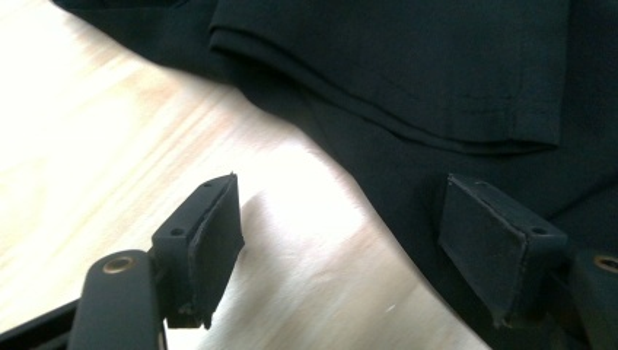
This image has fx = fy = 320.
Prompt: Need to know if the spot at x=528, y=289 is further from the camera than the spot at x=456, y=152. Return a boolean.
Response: False

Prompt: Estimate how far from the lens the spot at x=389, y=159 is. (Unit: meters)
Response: 0.104

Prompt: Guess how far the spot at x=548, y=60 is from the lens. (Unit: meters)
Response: 0.117

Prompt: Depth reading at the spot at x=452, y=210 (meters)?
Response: 0.090

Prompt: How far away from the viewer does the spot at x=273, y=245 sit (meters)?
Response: 0.110

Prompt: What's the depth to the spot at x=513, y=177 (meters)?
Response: 0.101

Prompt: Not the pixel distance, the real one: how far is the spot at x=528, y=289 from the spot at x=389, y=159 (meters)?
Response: 0.051

